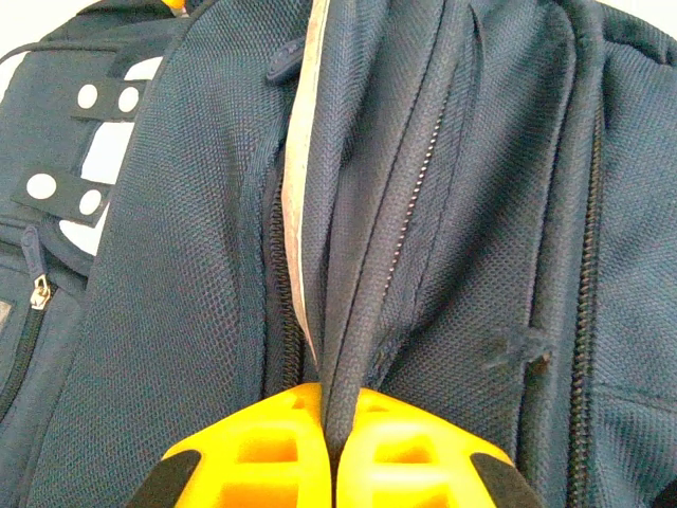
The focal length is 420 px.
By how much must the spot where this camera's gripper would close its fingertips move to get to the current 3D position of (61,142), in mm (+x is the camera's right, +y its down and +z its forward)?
(-159, -102, 147)

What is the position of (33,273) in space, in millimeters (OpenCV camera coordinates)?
(-161, 9, 222)

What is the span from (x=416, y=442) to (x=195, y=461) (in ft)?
0.120

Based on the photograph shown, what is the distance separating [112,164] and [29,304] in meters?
0.087

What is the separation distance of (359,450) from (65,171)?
9.49 inches

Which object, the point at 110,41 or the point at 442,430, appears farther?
the point at 110,41

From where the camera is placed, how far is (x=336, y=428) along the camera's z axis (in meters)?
0.074

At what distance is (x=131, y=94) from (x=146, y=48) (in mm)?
33

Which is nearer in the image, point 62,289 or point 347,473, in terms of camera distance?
point 347,473

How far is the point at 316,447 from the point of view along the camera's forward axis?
0.066 metres

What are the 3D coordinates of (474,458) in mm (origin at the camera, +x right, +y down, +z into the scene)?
(22, 31, 63)

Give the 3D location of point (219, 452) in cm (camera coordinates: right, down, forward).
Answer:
(-1.7, 3.0, 6.4)

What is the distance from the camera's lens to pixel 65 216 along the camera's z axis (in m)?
0.223

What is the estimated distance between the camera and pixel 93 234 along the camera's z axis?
21.7 centimetres

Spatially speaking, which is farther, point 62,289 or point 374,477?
point 62,289

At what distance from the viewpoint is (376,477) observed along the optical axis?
0.059 m

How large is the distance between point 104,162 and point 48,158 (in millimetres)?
44

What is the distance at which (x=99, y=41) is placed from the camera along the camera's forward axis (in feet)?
0.824

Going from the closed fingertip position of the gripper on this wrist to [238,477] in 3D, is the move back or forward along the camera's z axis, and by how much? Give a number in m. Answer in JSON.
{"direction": "back", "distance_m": 0.035}

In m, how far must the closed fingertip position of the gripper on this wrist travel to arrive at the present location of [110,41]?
0.262

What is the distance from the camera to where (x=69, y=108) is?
0.245 metres

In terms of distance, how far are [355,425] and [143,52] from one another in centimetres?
24.5

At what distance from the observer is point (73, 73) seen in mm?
253

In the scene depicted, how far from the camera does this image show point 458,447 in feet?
0.217
